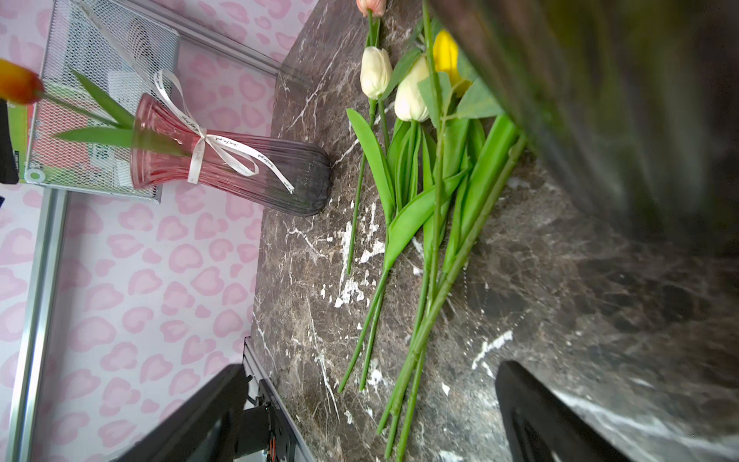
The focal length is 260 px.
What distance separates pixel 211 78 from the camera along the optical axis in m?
0.680

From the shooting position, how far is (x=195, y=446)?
0.071 meters

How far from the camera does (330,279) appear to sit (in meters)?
0.352

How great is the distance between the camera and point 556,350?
0.137 meters

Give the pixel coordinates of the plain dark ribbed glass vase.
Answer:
(620, 120)

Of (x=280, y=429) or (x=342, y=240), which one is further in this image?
(x=280, y=429)

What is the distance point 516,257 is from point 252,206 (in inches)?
28.72

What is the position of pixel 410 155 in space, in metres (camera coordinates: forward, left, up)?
(0.225, -0.038, 0.061)

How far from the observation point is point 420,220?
0.675 feet

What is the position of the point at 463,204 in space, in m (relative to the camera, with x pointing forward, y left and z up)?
(0.178, -0.067, 0.018)

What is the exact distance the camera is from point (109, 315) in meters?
0.581

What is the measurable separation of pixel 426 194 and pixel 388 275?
0.307 ft

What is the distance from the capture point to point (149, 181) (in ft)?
0.914

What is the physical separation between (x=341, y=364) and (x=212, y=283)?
543 millimetres

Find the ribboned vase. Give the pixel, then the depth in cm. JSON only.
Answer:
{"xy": [223, 168], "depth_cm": 30.9}

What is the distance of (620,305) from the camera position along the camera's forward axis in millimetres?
119

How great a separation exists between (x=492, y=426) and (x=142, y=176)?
1.218 feet

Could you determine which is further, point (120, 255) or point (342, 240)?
point (120, 255)

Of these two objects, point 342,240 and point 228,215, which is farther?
point 228,215
